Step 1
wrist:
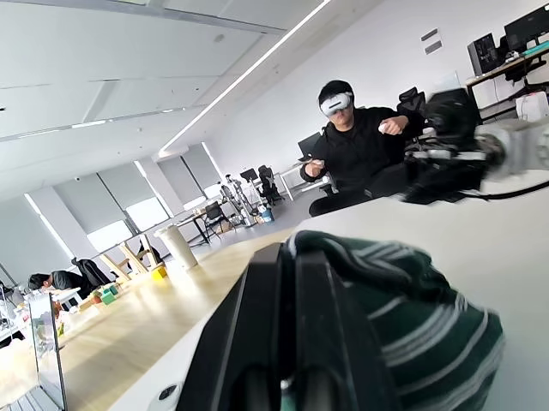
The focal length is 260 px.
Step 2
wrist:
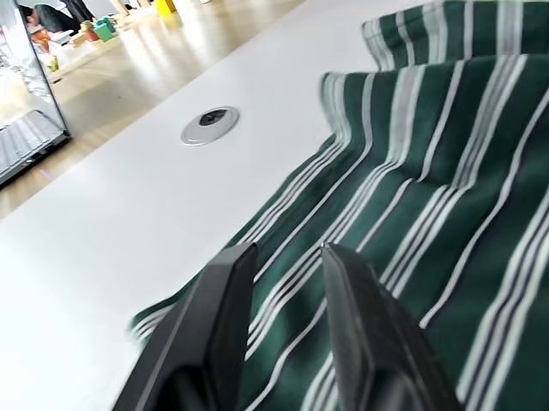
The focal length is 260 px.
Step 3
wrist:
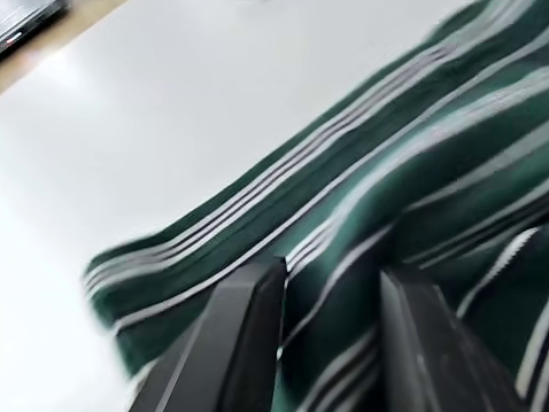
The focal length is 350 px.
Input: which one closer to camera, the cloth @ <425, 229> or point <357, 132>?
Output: Of the cloth @ <425, 229> and point <357, 132>, the one in front from the camera's view is the cloth @ <425, 229>.
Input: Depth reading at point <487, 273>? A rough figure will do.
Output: In camera coordinates, point <487, 273> has a depth of 75mm.
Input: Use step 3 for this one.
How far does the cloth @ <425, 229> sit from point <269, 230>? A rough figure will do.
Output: As the crow flies, point <269, 230> to the cloth @ <425, 229> is 47mm.
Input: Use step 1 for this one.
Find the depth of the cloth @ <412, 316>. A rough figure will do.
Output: The cloth @ <412, 316> lies at roughly 96mm from the camera.
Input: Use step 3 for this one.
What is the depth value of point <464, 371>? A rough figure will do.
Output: The estimated depth of point <464, 371> from the camera is 51mm.
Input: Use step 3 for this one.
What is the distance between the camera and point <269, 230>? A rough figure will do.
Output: The camera sees point <269, 230> at a depth of 108mm.
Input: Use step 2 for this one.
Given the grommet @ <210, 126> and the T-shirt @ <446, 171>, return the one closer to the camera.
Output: Of the grommet @ <210, 126> and the T-shirt @ <446, 171>, the one in front from the camera's view is the T-shirt.
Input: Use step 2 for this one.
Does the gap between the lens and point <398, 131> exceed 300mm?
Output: No.
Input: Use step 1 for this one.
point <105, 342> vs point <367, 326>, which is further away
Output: Of point <105, 342> and point <367, 326>, the one farther from the camera is point <105, 342>.
